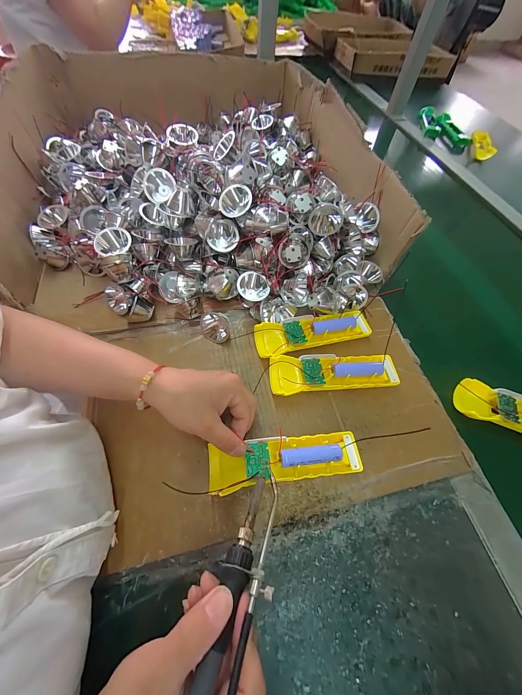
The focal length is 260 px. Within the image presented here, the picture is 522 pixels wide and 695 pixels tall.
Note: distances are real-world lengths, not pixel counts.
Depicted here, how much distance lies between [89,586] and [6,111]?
1.784ft

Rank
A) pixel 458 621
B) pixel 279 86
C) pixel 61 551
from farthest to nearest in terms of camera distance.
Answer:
pixel 279 86 → pixel 458 621 → pixel 61 551

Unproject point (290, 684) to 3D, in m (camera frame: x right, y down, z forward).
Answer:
(0.024, 0.275, 0.209)

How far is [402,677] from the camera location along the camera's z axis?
209 millimetres

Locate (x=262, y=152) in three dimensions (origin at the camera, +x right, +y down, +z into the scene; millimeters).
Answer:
(2, -268, 351)

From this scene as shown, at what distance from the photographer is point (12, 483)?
16.6 centimetres

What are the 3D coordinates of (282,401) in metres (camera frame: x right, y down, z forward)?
(0.027, 0.068, 0.323)

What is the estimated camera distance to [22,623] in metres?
0.146

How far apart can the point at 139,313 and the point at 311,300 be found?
0.230 metres

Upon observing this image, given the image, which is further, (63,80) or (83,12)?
(83,12)

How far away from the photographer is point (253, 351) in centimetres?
35.3

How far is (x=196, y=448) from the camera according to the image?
0.952 ft

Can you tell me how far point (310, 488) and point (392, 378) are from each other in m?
0.163

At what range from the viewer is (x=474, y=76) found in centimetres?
168.4

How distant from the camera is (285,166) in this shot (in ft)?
1.169

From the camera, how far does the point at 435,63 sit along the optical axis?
72.8 cm

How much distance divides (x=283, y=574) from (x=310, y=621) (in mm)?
39

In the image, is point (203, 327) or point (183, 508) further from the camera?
point (203, 327)

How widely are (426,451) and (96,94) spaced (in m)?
0.805

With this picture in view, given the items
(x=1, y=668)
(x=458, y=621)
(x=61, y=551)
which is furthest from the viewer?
(x=458, y=621)

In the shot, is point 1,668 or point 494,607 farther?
point 494,607

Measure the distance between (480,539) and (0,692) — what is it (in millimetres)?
370

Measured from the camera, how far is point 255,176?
319 millimetres
